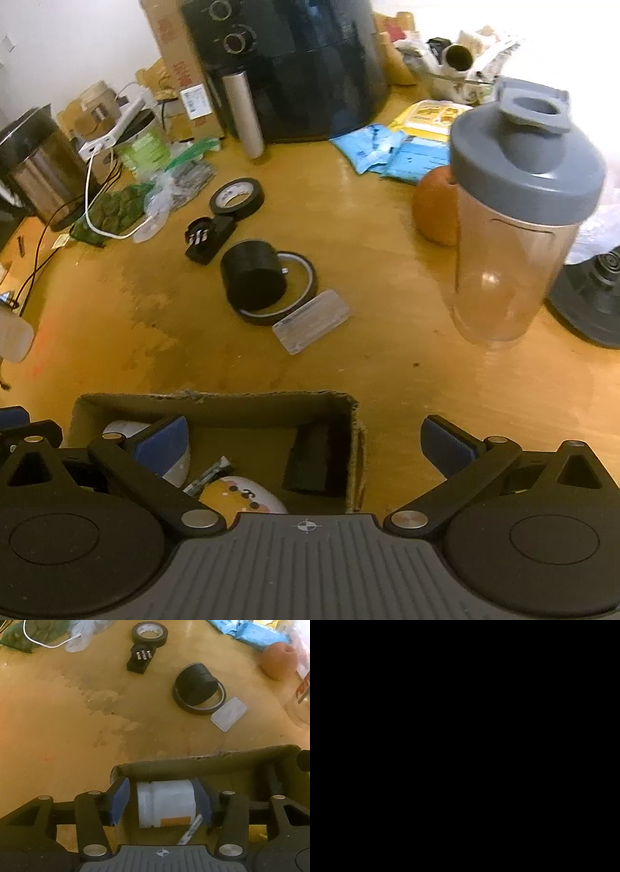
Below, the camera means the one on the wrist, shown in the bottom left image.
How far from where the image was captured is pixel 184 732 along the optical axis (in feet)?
1.114

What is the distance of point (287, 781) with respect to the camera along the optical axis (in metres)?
0.274

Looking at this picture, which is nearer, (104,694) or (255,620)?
(104,694)

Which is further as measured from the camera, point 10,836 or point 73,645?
point 73,645

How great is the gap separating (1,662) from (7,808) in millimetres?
308

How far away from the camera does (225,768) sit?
0.285m

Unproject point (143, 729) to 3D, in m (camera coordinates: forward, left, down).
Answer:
(0.336, 0.017, -0.023)

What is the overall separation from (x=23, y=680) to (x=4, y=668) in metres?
0.070

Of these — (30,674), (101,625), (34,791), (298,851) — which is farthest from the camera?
(101,625)

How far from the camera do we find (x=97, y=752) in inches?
12.41

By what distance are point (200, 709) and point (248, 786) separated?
13.7 cm

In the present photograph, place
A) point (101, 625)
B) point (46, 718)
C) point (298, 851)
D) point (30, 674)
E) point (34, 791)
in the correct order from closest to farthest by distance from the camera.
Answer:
1. point (298, 851)
2. point (34, 791)
3. point (46, 718)
4. point (30, 674)
5. point (101, 625)

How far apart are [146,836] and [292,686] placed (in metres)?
0.401

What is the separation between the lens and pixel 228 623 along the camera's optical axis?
1.454 ft

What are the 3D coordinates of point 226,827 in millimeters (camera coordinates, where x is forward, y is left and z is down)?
(75, -25, 29)

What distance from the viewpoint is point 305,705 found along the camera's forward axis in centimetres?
32.1

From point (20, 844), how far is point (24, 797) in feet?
0.858

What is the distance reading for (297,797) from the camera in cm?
25.3

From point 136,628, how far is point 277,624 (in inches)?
13.62

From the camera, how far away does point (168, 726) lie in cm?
34.1

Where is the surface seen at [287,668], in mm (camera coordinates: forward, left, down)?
(364, -250, -143)

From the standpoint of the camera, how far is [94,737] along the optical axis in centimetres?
32.6

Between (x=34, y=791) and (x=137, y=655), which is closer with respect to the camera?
(x=34, y=791)
